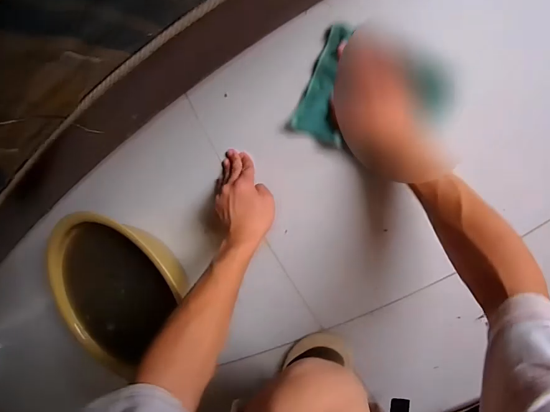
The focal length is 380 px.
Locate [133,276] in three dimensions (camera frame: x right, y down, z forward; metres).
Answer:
(-0.258, 0.132, 0.648)

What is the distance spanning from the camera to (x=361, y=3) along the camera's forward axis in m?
0.498

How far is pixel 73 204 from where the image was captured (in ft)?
2.374

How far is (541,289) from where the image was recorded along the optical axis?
1.009ft

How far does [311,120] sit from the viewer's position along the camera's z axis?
0.529 metres

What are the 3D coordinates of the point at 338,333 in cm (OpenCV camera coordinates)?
(10.0, 21.9, 62.1)

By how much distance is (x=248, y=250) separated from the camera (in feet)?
1.595

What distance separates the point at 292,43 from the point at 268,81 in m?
0.067

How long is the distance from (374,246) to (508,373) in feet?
1.040

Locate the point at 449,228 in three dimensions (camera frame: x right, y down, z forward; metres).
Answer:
(0.188, 0.029, 0.386)

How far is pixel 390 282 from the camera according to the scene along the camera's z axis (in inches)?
22.32

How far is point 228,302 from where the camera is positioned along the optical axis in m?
0.447

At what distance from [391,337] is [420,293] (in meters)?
0.093

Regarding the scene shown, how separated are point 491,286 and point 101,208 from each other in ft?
2.174

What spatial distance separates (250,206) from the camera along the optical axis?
503mm

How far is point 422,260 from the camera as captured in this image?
552 millimetres
